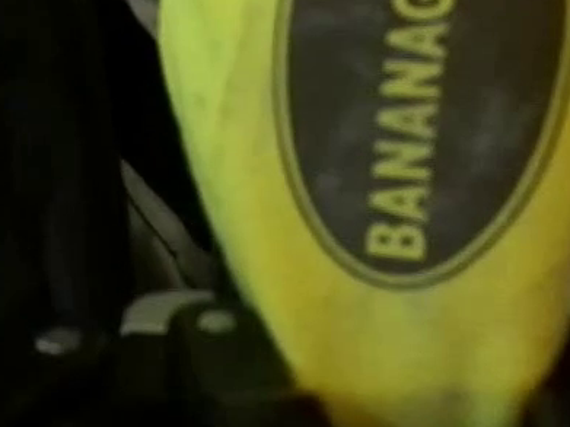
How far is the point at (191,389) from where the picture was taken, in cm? 11.5 cm
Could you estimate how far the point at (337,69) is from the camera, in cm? 12.0 cm
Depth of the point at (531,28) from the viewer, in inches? 4.6 in
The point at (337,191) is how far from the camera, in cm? 12.2 cm
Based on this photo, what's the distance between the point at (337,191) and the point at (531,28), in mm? 27 mm
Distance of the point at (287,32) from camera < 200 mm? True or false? true
